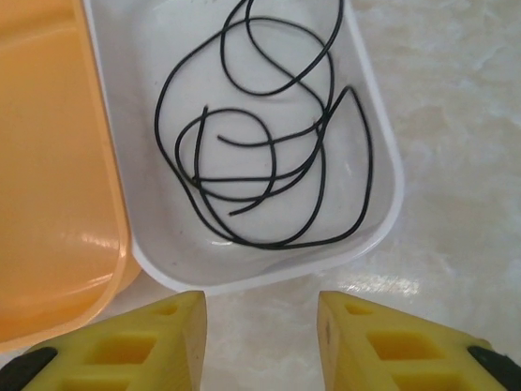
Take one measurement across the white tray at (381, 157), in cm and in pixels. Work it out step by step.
True size: about 15.9 cm
Opposite edges: (110, 128), (373, 76)
Apparent size = sqrt((373 - 110)^2 + (128 - 76)^2) = 268 px
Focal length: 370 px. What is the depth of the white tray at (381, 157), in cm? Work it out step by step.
Depth = focal length * true size / apparent size = 370 * 15.9 / 268 = 22.0 cm
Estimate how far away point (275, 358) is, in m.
0.255
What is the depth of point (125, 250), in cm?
20.2
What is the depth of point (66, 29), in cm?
29.5
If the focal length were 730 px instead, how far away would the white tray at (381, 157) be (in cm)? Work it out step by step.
Depth = focal length * true size / apparent size = 730 * 15.9 / 268 = 43.3 cm
